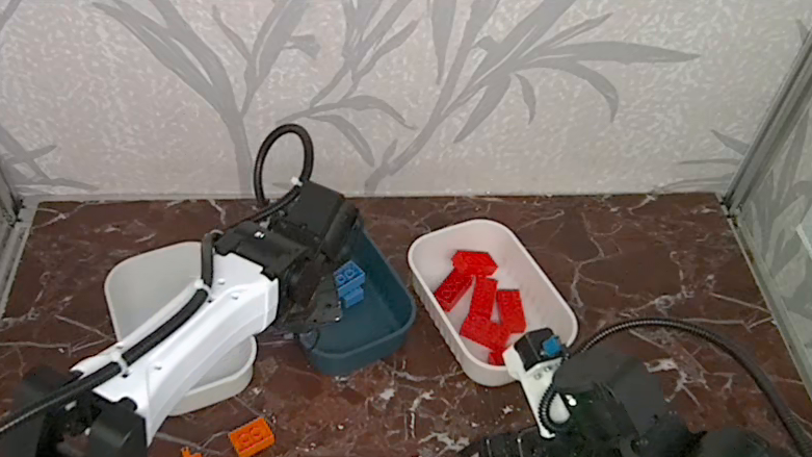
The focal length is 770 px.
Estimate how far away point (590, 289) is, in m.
1.12
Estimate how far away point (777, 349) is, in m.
1.06
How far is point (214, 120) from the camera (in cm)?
115.8
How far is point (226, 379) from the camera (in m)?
0.95
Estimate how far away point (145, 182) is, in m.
1.25
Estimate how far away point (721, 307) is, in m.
1.10
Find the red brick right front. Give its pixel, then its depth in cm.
(453, 287), 108.7 cm
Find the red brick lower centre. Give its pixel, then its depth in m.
(479, 326), 1.057 m
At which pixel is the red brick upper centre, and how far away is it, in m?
(465, 265), 1.096 m
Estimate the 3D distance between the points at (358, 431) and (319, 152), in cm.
45.7
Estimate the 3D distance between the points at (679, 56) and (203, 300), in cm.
82.7
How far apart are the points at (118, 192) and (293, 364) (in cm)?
45.9
